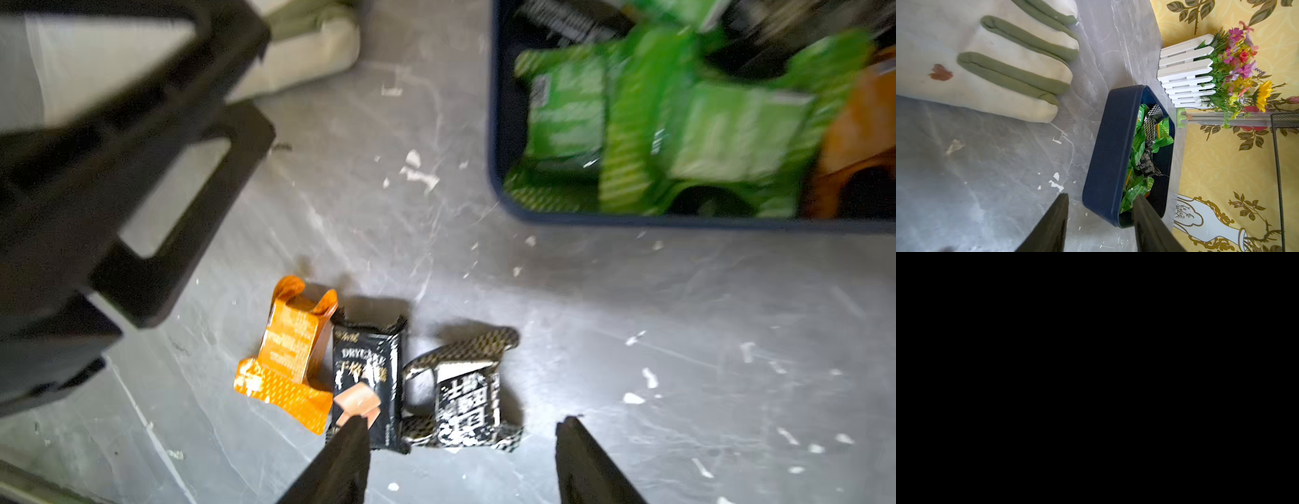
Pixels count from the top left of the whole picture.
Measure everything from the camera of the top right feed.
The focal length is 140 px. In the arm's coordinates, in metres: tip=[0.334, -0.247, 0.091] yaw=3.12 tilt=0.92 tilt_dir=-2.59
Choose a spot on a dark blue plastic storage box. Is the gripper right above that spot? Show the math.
Dark blue plastic storage box: pixel (1111, 134)
Going straight down, the gripper lands at: (1039, 170)
Offset right in the image ≈ 0.093 m
Offset up in the image ≈ 0.031 m
Image right, in the arm's axes = (cos(yaw), sin(yaw)) = (cos(3.12), sin(3.12)) = (-1.000, 0.022)
Image up, in the arm's axes = (-sin(yaw), cos(yaw)) = (-0.022, -1.000)
Move = offset right * image right + offset up * image up = 0.093 * (-1.000, 0.022) + 0.031 * (-0.022, -1.000) = (-0.094, -0.029) m
Goal = tip + move = (0.334, -0.247) + (-0.094, -0.029) = (0.240, -0.276) m
Length of the move = sqrt((-0.094)^2 + (-0.029)^2) = 0.098 m
Lined up (within 0.02 m)? 0.098 >= 0.02, so no
